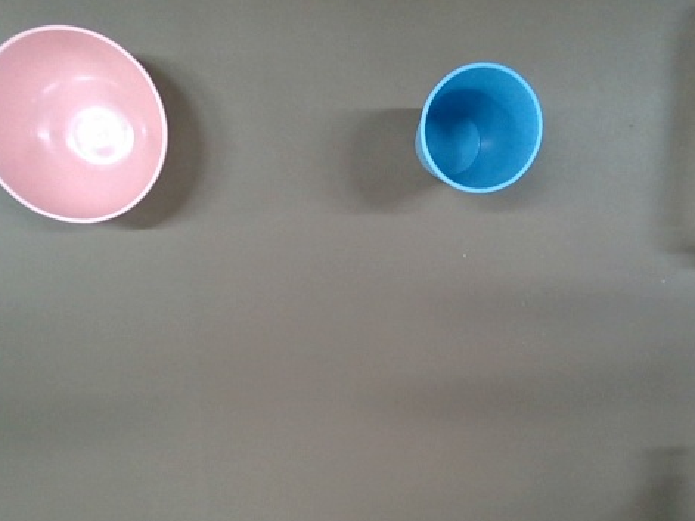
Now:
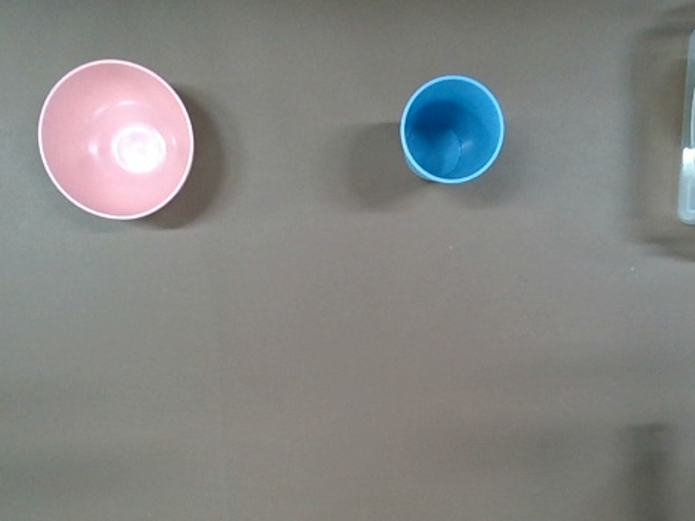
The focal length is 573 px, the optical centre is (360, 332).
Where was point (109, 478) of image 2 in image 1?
[76, 509]
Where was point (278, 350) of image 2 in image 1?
[266, 369]
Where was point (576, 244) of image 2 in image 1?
[603, 253]
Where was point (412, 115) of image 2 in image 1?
[433, 108]
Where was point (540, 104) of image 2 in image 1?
[573, 91]
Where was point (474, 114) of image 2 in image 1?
[504, 107]
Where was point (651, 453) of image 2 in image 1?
[669, 477]
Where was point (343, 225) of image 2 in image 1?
[342, 228]
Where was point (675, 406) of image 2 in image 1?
out of view
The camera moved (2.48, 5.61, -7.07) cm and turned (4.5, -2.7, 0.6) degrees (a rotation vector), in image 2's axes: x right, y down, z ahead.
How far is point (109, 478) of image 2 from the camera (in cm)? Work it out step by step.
Match in image 1: (76, 509)
Lens distortion: small
With the camera's turn undone = (76, 509) rotated by (-4.5, 2.7, -0.6) degrees = (104, 558)
Disparity in y = 558 - 478 = 80 px
Pixels from centre = 558 - 332 = 226 px
Depth = (focal length * move down - pixels from centre * move ahead) / disparity = (573 * 5.61 - 226 * (-7.07)) / 80 = (3214.53 - (-1597.82)) / 80 = 4812.35 / 80 = 60.2 cm
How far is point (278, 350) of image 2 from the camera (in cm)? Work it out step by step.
Match in image 1: (266, 369)
Lens distortion: small
With the camera's turn undone = (266, 369) rotated by (-4.5, 2.7, -0.6) degrees = (294, 415)
Disparity in y = 415 - 350 = 65 px
Pixels from centre = 415 - 332 = 83 px
Depth = (focal length * move down - pixels from centre * move ahead) / disparity = (573 * 5.61 - 83 * (-7.07)) / 65 = (3214.53 - (-586.81)) / 65 = 3801.34 / 65 = 58.5 cm
